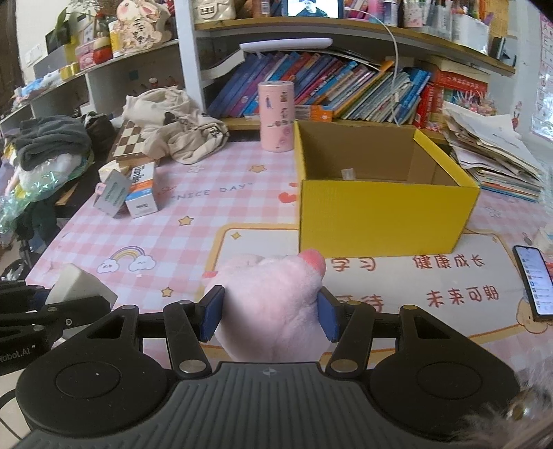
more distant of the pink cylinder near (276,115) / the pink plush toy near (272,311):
The pink cylinder
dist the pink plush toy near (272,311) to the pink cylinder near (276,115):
517 mm
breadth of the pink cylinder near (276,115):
82 mm
